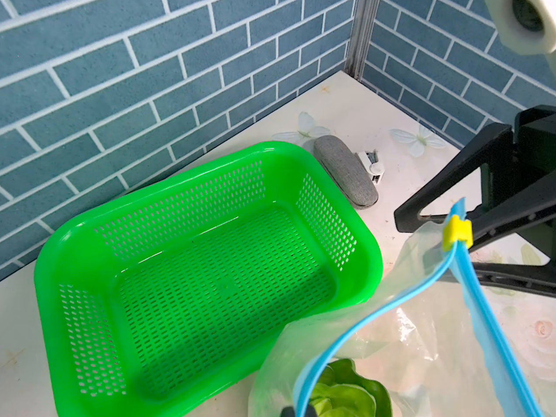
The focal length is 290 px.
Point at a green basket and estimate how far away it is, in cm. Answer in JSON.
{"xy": [175, 278], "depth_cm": 43.1}
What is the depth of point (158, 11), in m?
0.362
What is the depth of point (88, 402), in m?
0.293
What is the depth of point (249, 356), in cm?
30.7
